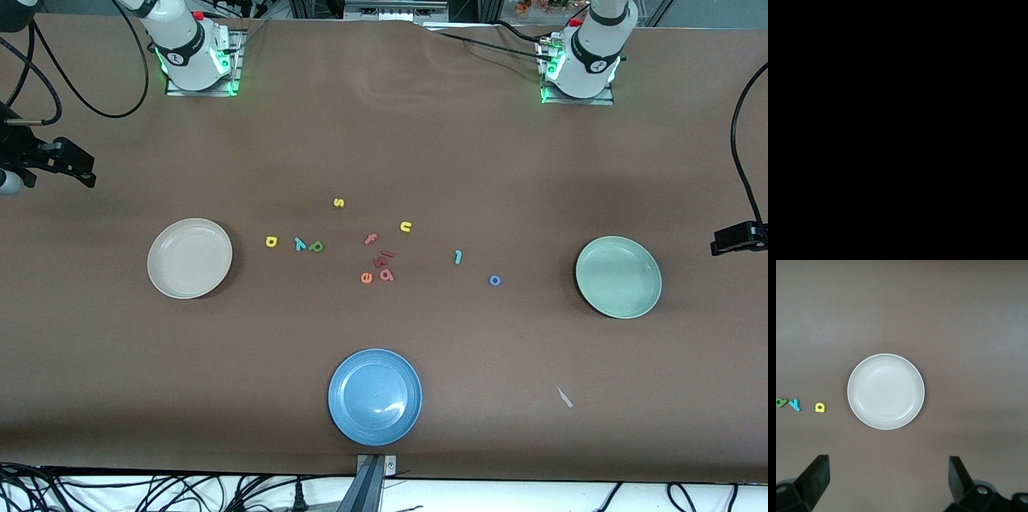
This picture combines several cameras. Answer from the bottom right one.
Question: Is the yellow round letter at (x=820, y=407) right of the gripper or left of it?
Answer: left

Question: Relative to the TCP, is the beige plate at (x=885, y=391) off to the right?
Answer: no

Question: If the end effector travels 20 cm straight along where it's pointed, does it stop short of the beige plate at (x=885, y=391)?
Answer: yes

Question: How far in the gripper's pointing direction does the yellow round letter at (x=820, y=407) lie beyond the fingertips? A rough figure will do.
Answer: 0.39 m

